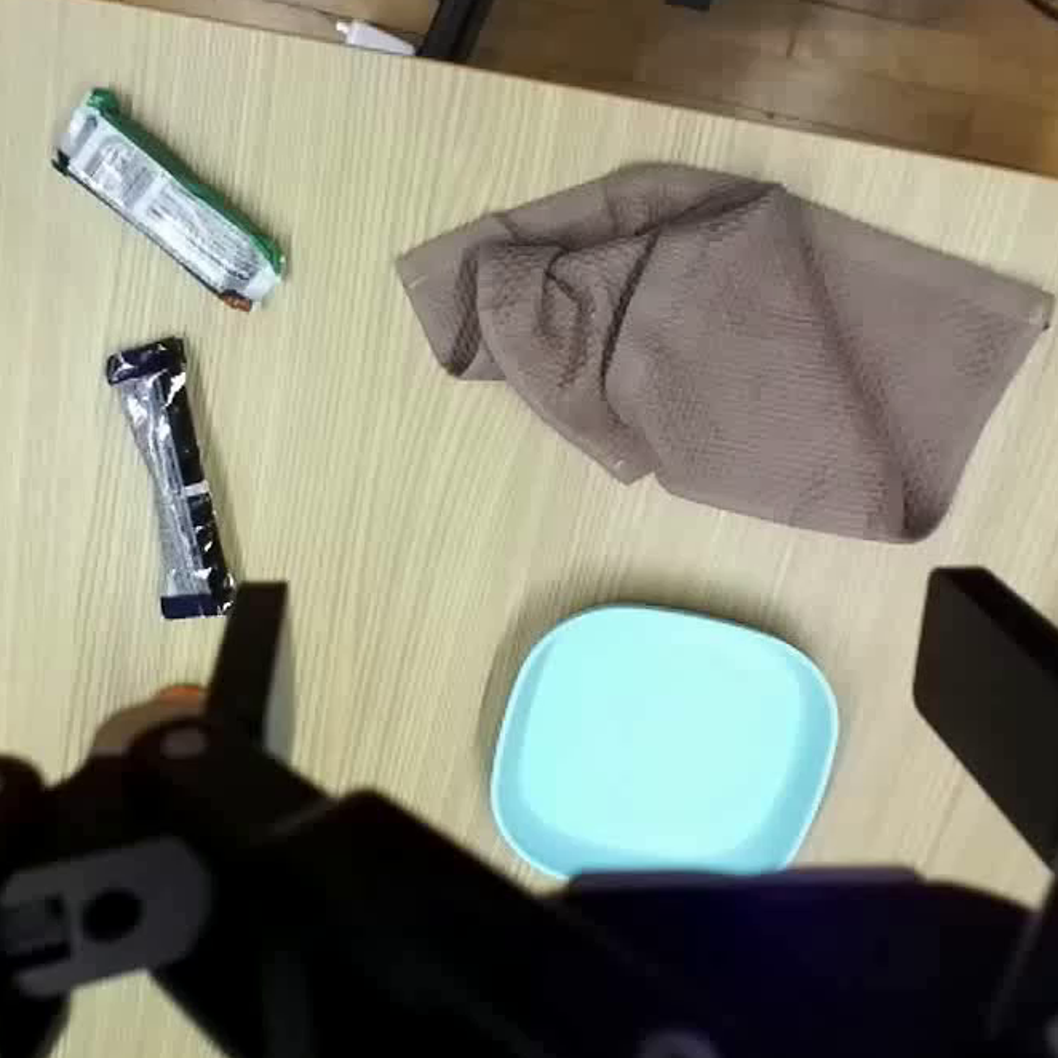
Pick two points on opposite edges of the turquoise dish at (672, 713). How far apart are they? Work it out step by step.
True span ≈ 19.1 cm
Edges: (499, 741), (835, 741)
Span in pixels = 835 − 499 = 336 px
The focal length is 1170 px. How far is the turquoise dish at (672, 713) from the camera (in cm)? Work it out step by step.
Distance = focal length × true span / span in pixels = 1170 × 19.1 / 336 = 66.5 cm
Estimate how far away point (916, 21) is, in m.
1.24
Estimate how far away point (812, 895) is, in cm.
9.3
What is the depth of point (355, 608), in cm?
69.1
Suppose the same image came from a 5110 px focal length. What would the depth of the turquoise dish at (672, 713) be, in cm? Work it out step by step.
Distance = focal length × true span / span in pixels = 5110 × 19.1 / 336 = 290.5 cm
